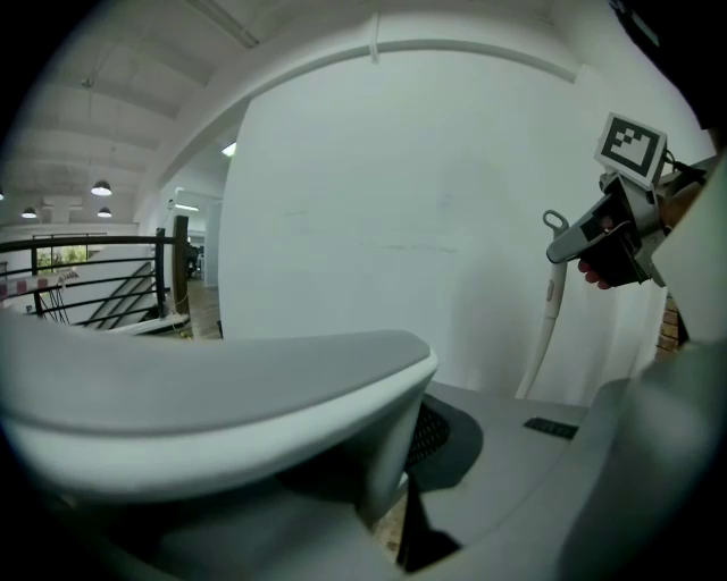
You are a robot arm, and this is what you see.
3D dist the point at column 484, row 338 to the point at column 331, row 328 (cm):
62.5
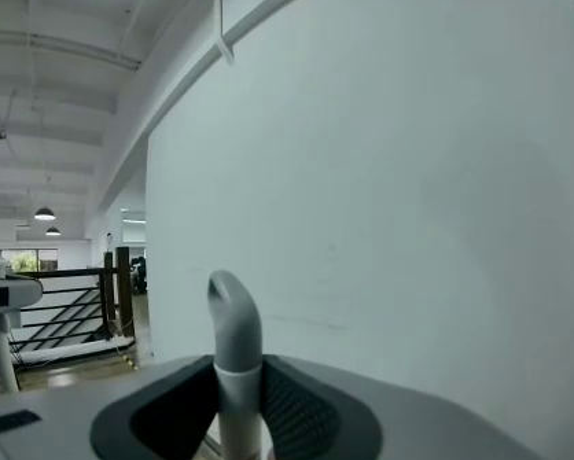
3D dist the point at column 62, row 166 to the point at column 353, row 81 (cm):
589.5
